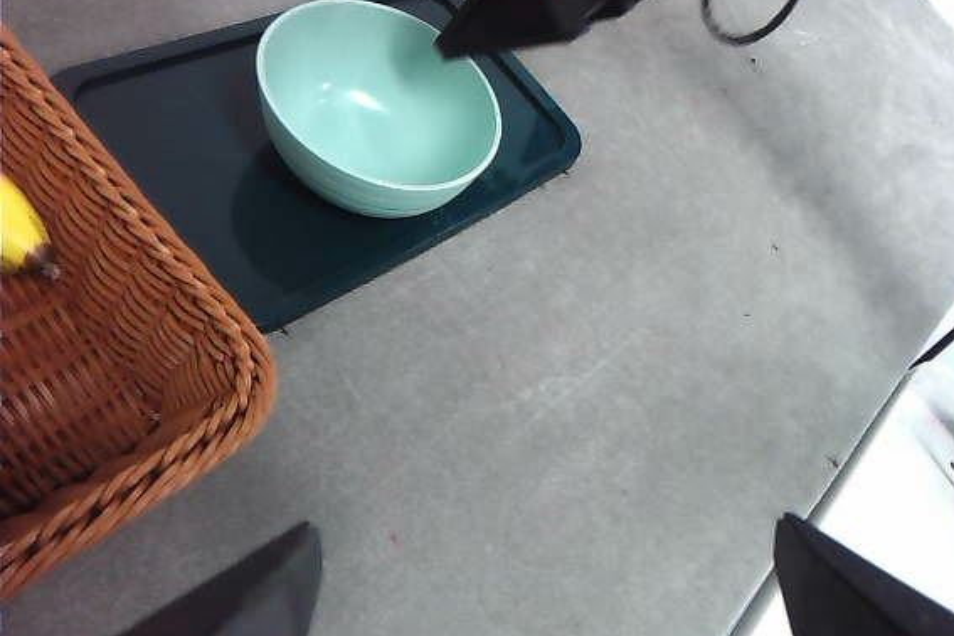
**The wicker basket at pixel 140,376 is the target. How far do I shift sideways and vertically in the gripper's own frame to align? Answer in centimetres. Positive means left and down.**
16.9, 4.7

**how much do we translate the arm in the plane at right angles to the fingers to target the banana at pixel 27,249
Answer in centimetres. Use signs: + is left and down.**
19.8, -0.7

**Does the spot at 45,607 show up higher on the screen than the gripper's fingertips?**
no

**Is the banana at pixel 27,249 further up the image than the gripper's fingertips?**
yes

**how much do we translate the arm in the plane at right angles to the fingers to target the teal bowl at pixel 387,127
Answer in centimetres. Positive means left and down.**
9.4, -4.1

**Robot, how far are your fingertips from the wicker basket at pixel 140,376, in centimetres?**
25.6

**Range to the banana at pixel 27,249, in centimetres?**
28.9

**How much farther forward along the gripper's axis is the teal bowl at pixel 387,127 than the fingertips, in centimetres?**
34.9

